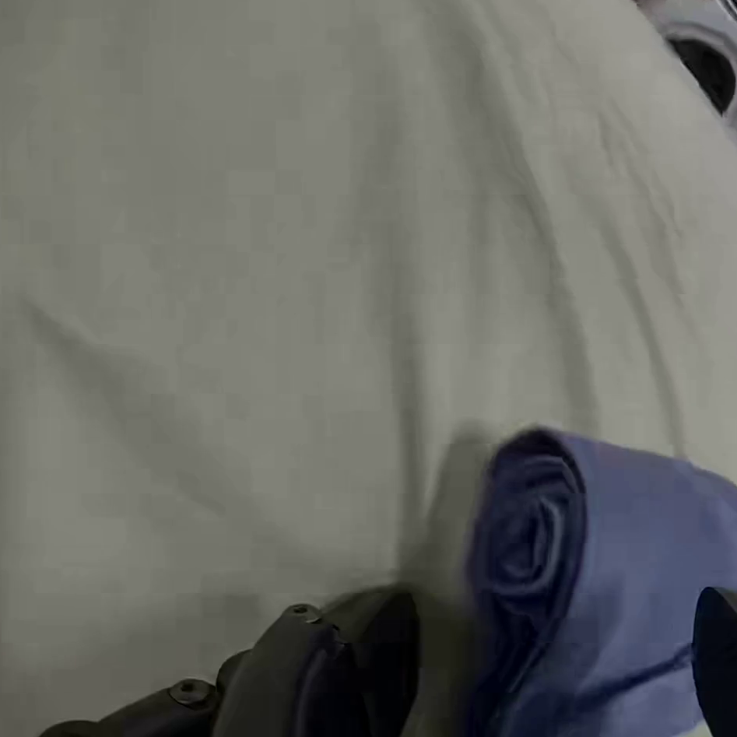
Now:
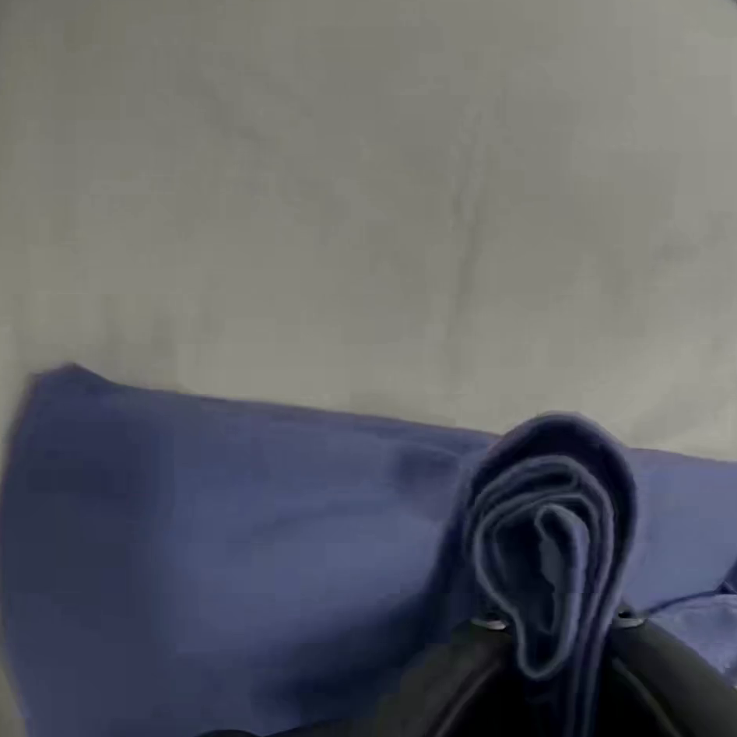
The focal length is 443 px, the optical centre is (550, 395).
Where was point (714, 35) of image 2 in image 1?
out of view
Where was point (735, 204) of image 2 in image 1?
out of view
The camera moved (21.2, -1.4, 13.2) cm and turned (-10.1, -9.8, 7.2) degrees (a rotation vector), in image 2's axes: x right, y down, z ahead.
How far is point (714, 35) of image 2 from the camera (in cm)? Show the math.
Match in image 1: out of view, so can't triangulate
Depth by eye ~ 40.4 cm
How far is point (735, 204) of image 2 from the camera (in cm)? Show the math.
Match in image 1: out of view, so can't triangulate
Depth by eye ~ 28.7 cm
